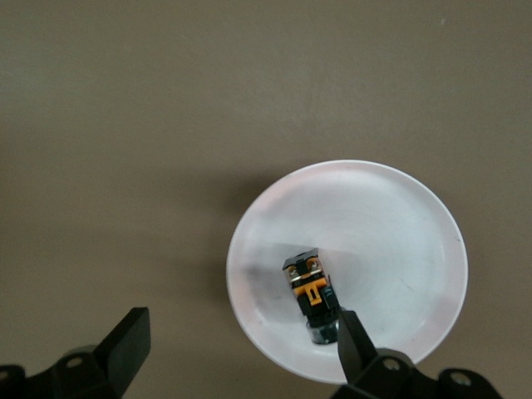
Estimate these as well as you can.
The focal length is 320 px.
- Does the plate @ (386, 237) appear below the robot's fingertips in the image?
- No
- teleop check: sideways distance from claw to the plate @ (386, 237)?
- Right by 10.6 cm
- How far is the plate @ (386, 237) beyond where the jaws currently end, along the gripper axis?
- Approximately 9.4 cm
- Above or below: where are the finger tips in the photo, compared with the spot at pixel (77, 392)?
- Above
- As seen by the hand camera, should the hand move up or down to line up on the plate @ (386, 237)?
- Up
